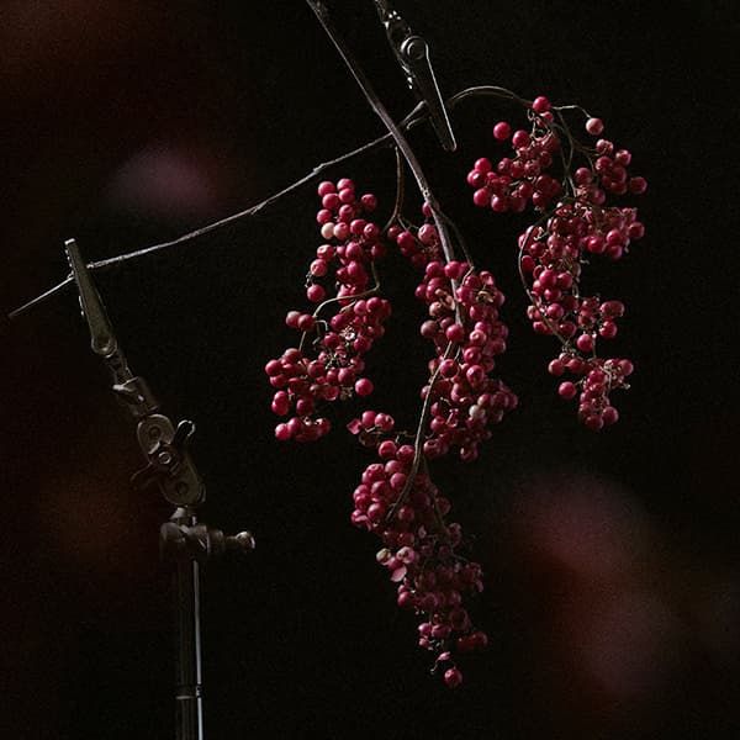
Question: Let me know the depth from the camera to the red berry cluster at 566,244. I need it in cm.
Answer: 50.2 centimetres

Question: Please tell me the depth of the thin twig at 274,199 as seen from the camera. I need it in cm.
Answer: 52.0 centimetres

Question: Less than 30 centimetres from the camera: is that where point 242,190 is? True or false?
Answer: False

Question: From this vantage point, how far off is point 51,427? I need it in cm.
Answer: 57.1 centimetres

